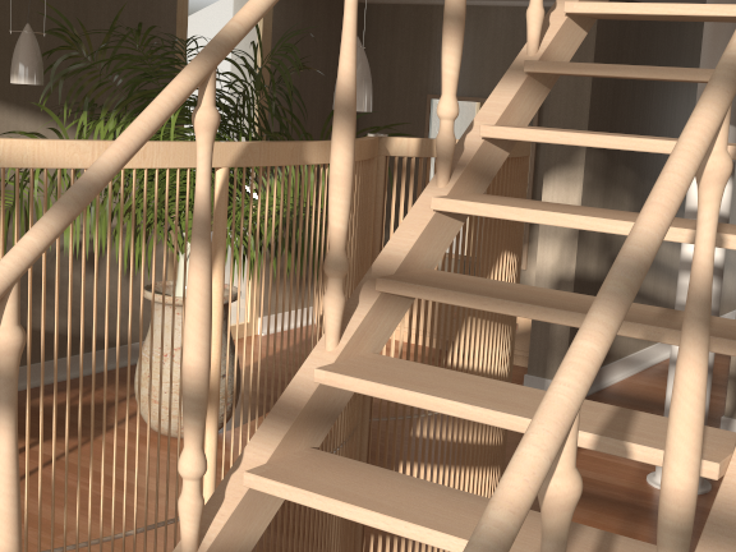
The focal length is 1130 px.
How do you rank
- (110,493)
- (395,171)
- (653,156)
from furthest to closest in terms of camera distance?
(653,156) > (110,493) > (395,171)

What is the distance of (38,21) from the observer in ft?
19.9

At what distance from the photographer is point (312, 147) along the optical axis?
8.25 feet

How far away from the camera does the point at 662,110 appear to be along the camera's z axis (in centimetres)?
731

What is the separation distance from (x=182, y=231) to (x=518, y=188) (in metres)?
2.56

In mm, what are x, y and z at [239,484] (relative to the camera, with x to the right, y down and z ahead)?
(-254, 414, 2261)

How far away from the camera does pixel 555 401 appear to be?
1192 millimetres

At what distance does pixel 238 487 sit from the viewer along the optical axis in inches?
88.9

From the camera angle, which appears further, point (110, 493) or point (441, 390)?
point (110, 493)

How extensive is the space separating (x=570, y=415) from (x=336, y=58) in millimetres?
7270

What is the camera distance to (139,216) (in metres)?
5.38

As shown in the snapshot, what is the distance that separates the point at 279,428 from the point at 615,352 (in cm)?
520

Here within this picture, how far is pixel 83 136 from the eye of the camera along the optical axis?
212 inches

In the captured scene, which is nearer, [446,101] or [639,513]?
[446,101]

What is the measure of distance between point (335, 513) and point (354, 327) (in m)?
0.50

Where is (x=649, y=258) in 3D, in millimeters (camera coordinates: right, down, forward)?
(330, -20, 1317)

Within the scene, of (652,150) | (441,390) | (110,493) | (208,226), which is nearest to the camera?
(208,226)

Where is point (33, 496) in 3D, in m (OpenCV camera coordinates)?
(-1.38, 0.91, 4.76)

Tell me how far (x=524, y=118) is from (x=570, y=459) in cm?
188

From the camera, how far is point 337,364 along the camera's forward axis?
2410 mm

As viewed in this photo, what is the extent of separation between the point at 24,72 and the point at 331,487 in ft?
11.0

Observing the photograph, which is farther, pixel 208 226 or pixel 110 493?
pixel 110 493

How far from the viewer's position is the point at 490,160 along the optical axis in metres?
2.86
